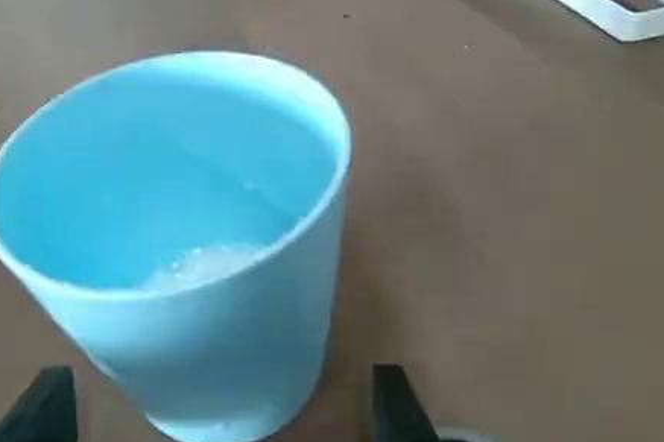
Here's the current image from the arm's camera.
Prompt: Do we move right or left to line up with the blue cup at 161,205?
Response: Left

Prompt: Advance the TCP 0.3in along its approach direction: would it remain short of the blue cup at 161,205?
Response: Yes

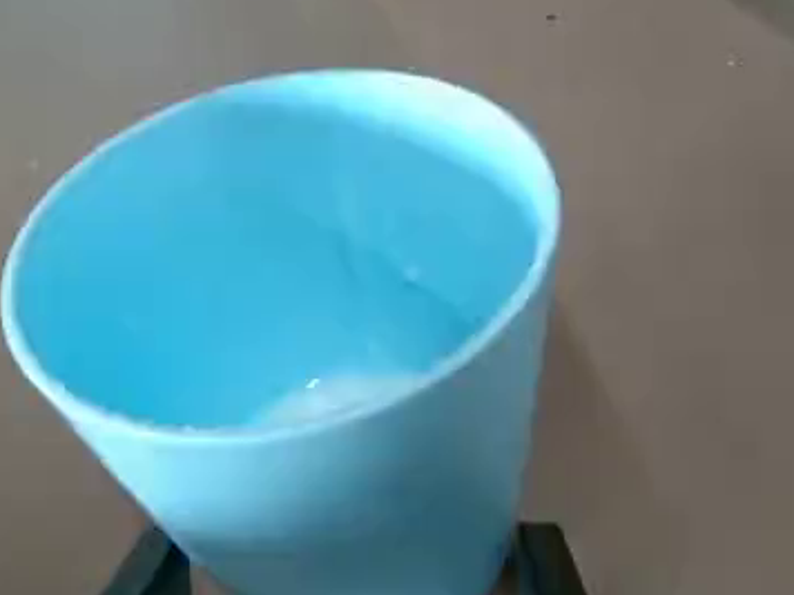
Prompt: Do we move right or left to line up with the blue ceramic cup?
Response: Left

Prompt: Advance the TCP 1in along its approach direction: would it remain short of the blue ceramic cup?
Response: No

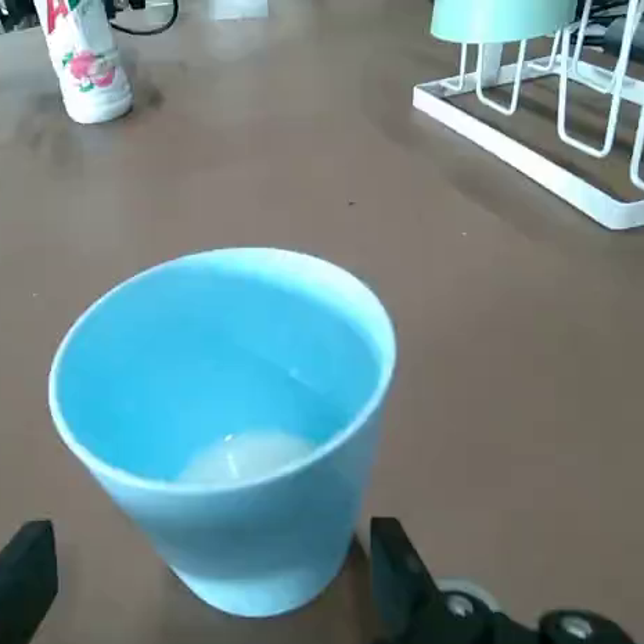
Prompt: Advance the TCP 0.97in along its approach direction: would it remain short of the blue cup at 219,346?
Response: No

